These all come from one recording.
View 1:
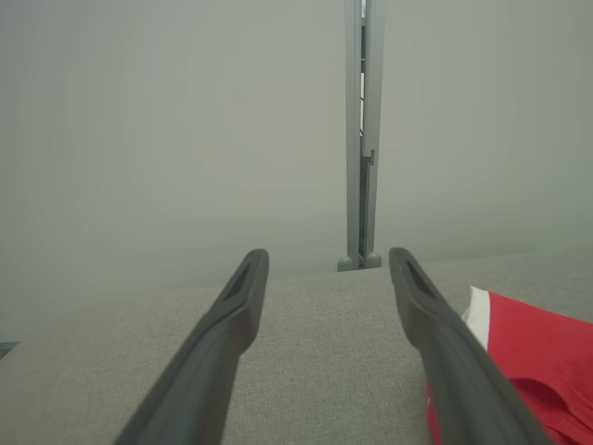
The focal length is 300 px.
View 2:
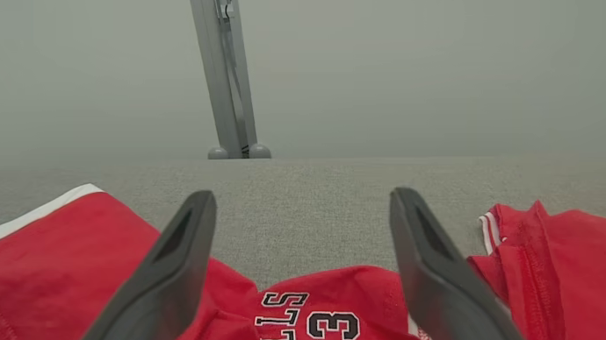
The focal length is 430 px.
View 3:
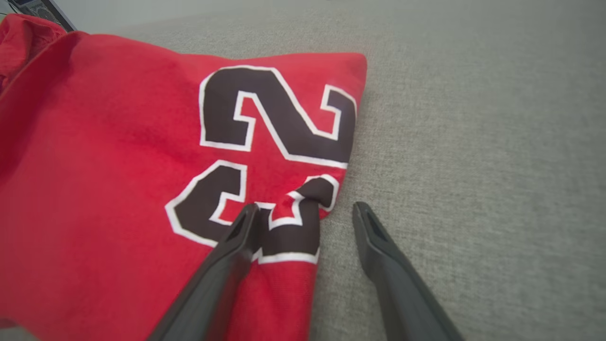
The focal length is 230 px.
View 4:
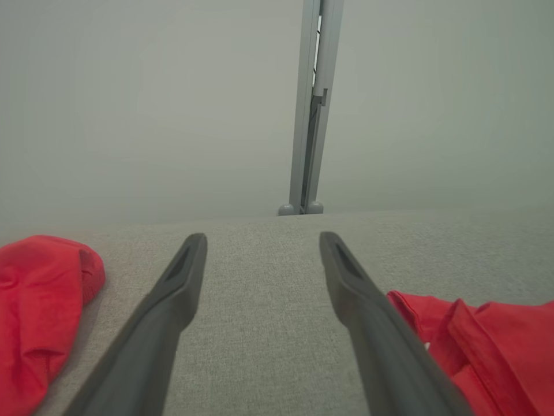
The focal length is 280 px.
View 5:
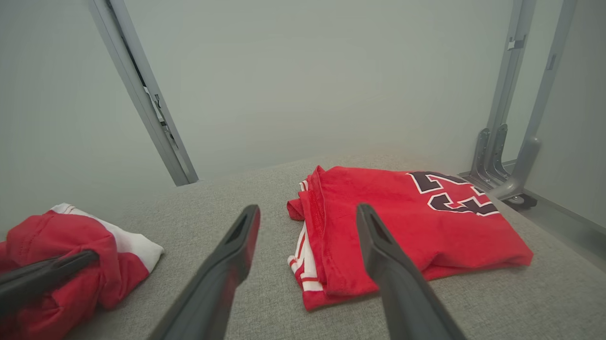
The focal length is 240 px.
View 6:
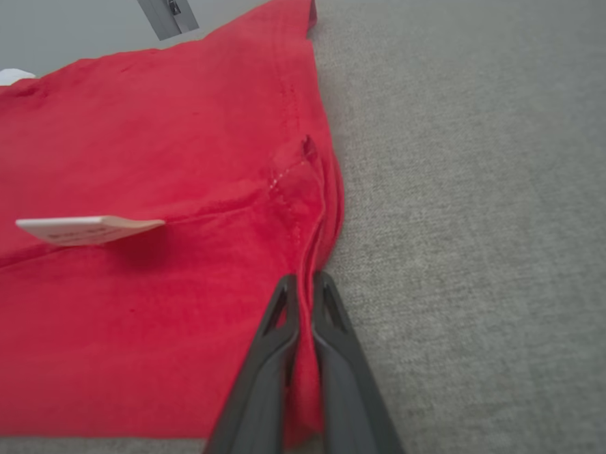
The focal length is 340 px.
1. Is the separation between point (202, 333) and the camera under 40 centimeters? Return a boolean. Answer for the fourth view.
true
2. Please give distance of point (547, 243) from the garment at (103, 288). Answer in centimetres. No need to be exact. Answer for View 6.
approximately 14 centimeters
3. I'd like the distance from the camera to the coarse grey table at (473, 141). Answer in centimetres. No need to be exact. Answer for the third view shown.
approximately 11 centimeters
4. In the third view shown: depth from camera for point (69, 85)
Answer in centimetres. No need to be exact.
approximately 13 centimeters
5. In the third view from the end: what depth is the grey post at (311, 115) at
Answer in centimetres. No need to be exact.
approximately 63 centimeters
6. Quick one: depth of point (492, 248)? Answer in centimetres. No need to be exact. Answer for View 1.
approximately 76 centimeters
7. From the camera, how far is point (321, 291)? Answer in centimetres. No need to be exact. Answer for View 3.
approximately 9 centimeters
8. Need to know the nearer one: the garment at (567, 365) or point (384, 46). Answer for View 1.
the garment at (567, 365)
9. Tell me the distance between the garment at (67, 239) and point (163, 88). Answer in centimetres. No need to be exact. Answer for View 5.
approximately 54 centimeters
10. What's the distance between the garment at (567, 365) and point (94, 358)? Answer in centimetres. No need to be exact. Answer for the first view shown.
approximately 46 centimeters
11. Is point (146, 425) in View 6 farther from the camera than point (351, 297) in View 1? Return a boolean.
false
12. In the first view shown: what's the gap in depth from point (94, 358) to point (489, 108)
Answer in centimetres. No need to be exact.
approximately 29 centimeters
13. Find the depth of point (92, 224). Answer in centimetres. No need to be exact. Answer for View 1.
approximately 71 centimeters
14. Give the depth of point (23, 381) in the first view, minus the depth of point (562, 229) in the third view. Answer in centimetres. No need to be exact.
25 centimeters
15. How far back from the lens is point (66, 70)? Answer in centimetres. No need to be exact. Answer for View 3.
approximately 14 centimeters
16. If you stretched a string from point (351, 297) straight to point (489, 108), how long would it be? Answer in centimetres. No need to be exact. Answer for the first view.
approximately 56 centimeters
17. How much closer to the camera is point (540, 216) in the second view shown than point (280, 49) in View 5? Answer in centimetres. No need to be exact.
35 centimeters
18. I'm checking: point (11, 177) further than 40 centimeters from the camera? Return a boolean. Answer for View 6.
false
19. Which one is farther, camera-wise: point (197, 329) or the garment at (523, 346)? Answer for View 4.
point (197, 329)
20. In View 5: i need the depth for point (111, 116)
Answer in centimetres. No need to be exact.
approximately 63 centimeters
